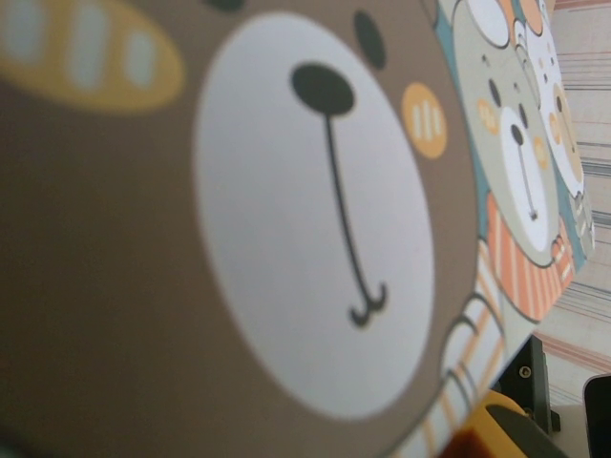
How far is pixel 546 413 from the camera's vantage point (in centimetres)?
15.2

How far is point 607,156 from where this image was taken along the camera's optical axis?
20.55 inches

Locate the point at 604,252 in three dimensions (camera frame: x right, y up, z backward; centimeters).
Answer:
(45.2, -3.8, -54.9)

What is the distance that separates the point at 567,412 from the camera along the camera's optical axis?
0.527 feet

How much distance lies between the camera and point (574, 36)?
0.519 m

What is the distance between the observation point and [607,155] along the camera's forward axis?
1.713ft

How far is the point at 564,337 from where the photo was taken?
0.610 meters

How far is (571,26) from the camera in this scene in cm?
51.8

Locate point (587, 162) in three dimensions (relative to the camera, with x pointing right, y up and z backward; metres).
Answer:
(0.418, 0.094, -0.538)

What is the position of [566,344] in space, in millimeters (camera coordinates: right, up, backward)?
(440, -196, -611)

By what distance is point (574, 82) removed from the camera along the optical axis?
529 mm

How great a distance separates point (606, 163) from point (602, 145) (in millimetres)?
26

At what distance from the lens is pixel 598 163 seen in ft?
1.742
